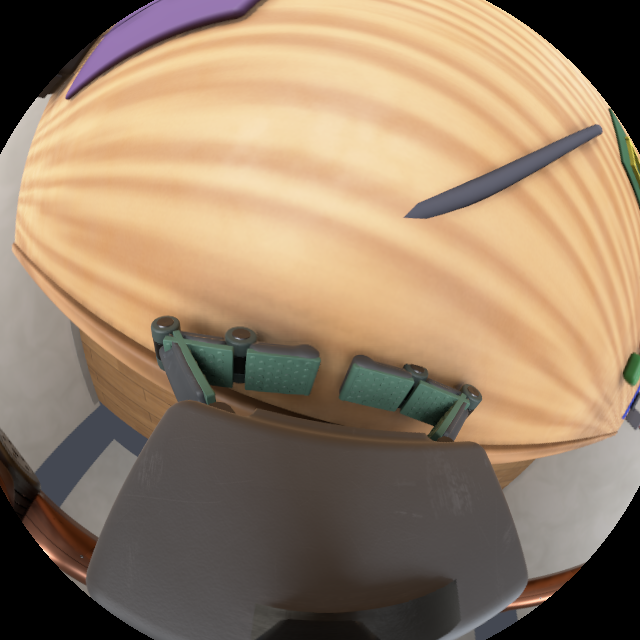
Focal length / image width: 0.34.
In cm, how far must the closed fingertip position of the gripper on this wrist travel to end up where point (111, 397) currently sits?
248.2

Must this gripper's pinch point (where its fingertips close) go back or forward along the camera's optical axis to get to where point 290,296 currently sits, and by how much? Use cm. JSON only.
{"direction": "back", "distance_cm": 6.6}

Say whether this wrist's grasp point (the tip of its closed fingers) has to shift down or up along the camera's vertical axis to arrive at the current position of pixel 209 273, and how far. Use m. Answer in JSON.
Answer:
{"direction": "up", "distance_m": 0.022}

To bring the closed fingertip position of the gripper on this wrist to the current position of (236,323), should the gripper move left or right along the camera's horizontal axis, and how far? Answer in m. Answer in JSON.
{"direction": "left", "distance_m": 0.052}

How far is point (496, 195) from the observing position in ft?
0.25

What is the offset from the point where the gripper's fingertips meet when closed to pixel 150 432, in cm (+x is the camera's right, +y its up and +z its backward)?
(-159.0, -105.3, -122.7)

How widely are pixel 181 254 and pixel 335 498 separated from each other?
0.415 feet

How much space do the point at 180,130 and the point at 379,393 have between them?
7.51 inches

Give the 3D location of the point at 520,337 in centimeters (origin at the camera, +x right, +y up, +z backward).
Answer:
(13.4, -1.2, -10.1)

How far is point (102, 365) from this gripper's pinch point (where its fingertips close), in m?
2.21

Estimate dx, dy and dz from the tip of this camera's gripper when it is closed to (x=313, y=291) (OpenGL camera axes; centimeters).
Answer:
(-1.0, 1.1, 6.8)

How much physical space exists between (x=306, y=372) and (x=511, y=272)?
12.8cm

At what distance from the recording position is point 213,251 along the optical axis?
0.10m

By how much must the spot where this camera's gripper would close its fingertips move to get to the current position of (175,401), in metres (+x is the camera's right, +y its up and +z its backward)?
(-0.987, -0.555, -1.005)

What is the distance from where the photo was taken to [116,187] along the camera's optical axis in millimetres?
84

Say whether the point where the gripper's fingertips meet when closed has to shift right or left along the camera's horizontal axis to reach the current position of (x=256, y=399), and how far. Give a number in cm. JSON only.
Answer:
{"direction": "left", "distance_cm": 4.7}

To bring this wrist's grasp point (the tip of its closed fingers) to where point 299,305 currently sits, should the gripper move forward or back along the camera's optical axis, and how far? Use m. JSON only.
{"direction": "back", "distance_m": 0.065}

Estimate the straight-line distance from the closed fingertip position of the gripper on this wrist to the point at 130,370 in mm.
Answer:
1752

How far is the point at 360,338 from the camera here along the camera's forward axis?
109 millimetres

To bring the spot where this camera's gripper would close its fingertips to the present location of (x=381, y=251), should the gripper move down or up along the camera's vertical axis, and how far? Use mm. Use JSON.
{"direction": "up", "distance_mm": 29}
